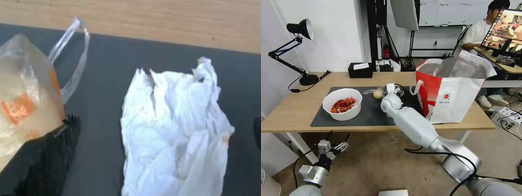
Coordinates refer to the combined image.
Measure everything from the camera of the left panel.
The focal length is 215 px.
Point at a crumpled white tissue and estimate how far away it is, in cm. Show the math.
Pixel: (170, 154)
Edge pixels: (125, 158), (228, 158)
Span in the image = 228 − 125 = 103 px
Real span ≈ 7.6 cm
Depth = focal length × real span / span in the image = 215 × 7.6 / 103 = 15.9 cm
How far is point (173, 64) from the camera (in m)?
0.23
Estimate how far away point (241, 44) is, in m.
0.27
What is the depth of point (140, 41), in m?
0.24
